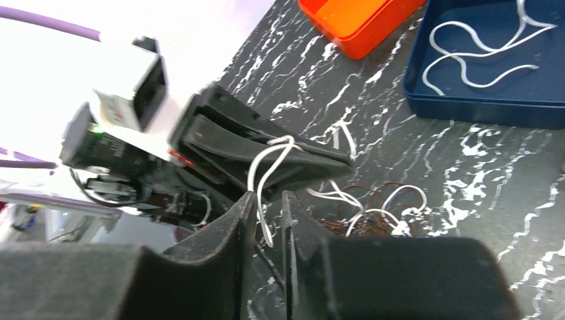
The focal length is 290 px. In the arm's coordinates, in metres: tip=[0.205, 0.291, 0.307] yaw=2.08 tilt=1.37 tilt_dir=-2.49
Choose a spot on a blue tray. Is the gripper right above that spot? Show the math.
Blue tray: pixel (522, 103)
Going straight down, the gripper lands at: (404, 258)
Gap right in the image ≈ 0.161 m
Gap up in the image ≈ 0.137 m
Image right, in the arm's axes = (cos(yaw), sin(yaw)) = (cos(2.08), sin(2.08)) = (-0.487, 0.873)
Image up, in the arm's axes = (-sin(yaw), cos(yaw)) = (-0.873, -0.487)
Move = gap right × image right + gap up × image up = 0.161 × (-0.487, 0.873) + 0.137 × (-0.873, -0.487) = (-0.198, 0.074) m
Goal = tip + move = (0.205, 0.291) + (-0.198, 0.074) = (0.007, 0.365) m
Length of the move = √((-0.198)² + 0.074²) = 0.211 m
Lined up (within 0.02 m)? 0.211 ≥ 0.02, so no
